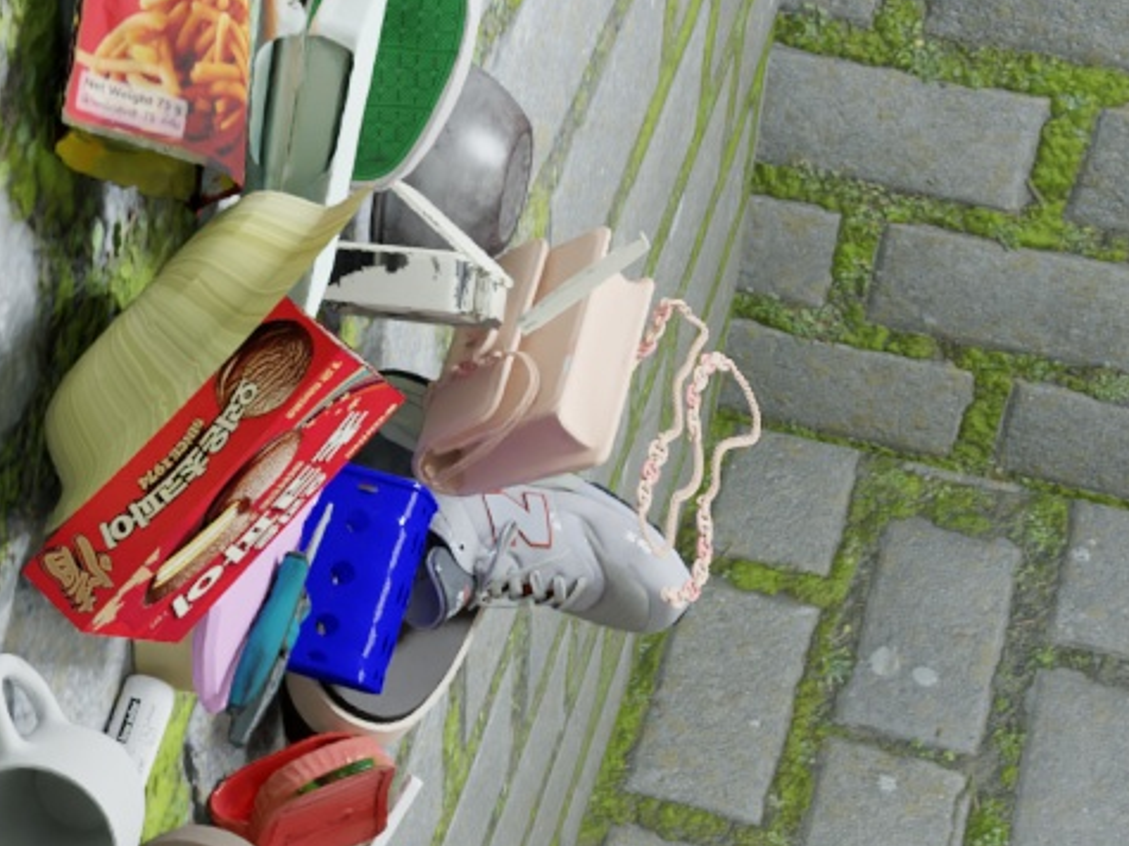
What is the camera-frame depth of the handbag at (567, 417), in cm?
127.3
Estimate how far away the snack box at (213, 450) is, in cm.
92.3
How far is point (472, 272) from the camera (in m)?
1.107
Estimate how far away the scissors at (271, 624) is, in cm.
107.0
